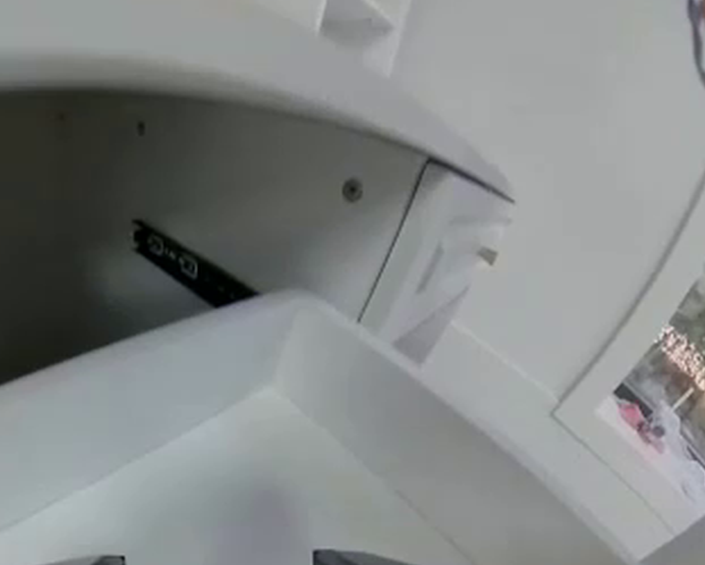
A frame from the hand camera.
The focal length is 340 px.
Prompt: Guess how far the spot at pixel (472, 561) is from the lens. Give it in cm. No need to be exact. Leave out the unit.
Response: 16

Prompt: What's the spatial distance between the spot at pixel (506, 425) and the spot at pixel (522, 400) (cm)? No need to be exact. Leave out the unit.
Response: 8

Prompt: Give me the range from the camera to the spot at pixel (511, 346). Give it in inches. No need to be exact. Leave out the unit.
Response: 36

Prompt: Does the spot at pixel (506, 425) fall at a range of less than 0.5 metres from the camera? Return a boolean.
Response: false

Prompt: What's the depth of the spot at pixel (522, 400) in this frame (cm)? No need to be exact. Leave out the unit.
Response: 91

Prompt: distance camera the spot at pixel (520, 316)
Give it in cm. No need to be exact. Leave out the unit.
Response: 89

